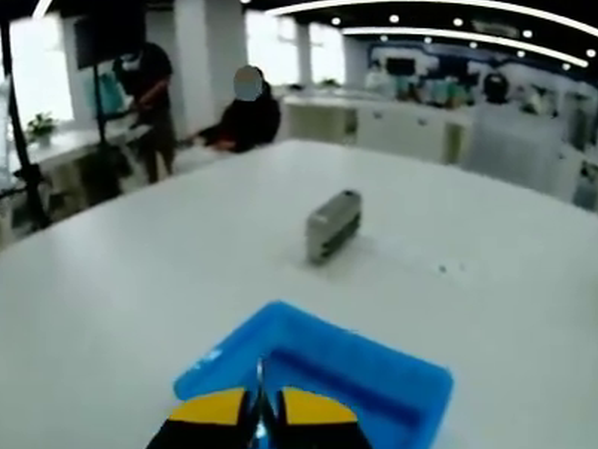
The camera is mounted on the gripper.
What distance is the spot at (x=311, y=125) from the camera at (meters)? 3.27 m.
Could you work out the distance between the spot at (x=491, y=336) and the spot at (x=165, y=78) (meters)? 2.36 m.
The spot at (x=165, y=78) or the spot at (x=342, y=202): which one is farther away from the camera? The spot at (x=165, y=78).
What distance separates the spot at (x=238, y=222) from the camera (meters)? 0.54 m.
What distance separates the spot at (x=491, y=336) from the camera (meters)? 0.29 m.
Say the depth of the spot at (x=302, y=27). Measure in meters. 4.67 m.
